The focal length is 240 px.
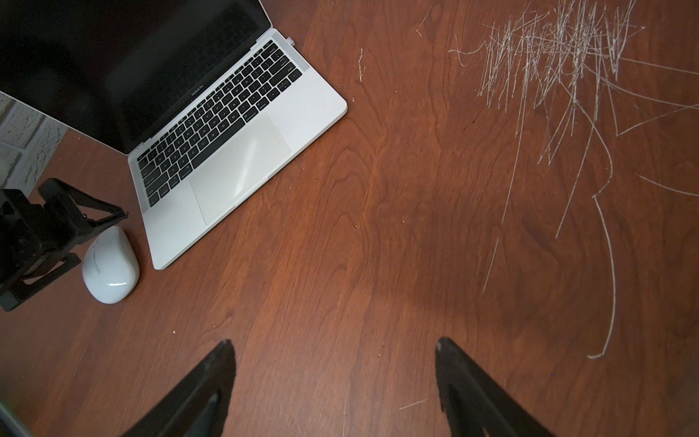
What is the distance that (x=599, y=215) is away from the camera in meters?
0.20

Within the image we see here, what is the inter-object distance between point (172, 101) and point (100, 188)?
7.63 inches

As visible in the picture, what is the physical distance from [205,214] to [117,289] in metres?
0.14

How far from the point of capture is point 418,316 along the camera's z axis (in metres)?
0.21

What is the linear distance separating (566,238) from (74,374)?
0.56 metres

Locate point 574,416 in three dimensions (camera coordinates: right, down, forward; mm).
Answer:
(162, 128, 167)

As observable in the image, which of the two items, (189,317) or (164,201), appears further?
(164,201)

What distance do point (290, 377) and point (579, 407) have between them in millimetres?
219

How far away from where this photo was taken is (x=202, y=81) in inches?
15.12

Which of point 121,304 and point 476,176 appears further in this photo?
point 121,304

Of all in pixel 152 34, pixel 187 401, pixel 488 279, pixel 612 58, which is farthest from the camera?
pixel 152 34

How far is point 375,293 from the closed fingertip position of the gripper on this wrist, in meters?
0.14

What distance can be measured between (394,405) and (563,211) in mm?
206

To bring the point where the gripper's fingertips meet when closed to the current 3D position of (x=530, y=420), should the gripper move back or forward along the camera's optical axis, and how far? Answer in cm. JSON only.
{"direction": "back", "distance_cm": 3.7}

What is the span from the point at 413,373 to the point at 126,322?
13.63 inches

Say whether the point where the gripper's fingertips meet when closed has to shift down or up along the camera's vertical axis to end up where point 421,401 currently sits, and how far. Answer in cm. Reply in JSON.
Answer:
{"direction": "down", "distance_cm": 8.7}

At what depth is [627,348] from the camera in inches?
6.65

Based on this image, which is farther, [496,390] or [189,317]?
[189,317]

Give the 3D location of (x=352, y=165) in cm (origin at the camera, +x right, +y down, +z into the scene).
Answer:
(1.6, -5.3, 28.0)

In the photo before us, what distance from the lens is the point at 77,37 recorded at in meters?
0.28

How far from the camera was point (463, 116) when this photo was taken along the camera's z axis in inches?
10.12

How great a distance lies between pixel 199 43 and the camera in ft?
1.15

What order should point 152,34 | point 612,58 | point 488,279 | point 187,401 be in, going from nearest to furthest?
point 187,401 < point 488,279 < point 612,58 < point 152,34

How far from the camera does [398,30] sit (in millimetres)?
321

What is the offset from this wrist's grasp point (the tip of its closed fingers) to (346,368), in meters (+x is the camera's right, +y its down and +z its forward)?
(0.007, 0.076, 0.122)

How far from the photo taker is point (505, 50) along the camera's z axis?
26.5 cm

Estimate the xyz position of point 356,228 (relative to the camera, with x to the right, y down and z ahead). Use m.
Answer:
(0.019, 0.013, 0.255)
